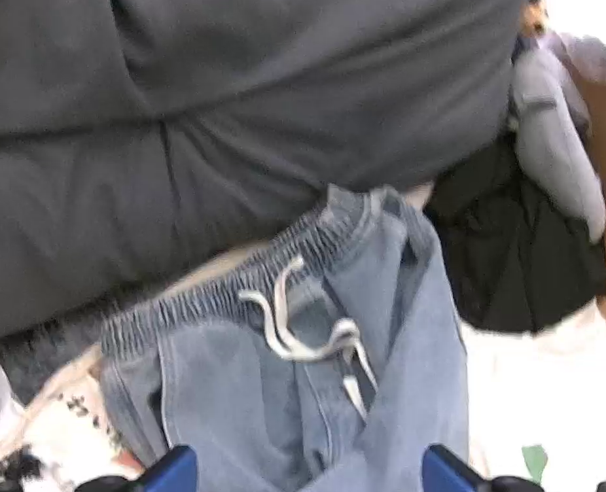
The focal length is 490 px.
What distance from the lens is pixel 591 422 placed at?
1.726ft

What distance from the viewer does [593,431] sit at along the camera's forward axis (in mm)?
520

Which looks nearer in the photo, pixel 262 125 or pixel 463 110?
pixel 262 125

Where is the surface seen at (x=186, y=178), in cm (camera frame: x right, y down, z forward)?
(-9.4, -5.6, 38.3)

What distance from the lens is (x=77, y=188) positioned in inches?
12.60

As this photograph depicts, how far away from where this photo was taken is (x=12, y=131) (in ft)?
0.83

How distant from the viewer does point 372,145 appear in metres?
0.49

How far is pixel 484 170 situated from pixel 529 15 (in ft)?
0.79

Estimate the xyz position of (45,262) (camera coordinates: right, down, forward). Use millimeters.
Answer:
(-188, 5, 319)

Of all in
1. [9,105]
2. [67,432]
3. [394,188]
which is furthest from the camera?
[394,188]

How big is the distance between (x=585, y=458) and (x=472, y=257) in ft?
0.98

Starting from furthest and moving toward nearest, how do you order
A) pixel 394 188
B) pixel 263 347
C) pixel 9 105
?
1. pixel 394 188
2. pixel 263 347
3. pixel 9 105

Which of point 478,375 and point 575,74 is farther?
point 575,74

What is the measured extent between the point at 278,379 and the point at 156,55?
11.58 inches

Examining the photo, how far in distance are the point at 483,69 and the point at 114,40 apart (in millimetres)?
399

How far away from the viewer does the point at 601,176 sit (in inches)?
27.76

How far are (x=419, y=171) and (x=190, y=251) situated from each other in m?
0.27

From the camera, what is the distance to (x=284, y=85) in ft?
1.23

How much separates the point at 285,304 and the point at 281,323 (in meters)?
0.02

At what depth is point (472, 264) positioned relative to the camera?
547 mm

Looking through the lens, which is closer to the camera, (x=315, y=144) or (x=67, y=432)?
(x=67, y=432)

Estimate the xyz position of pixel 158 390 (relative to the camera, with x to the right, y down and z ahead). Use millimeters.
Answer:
(-112, 108, 346)

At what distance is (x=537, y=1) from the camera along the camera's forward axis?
0.55 m
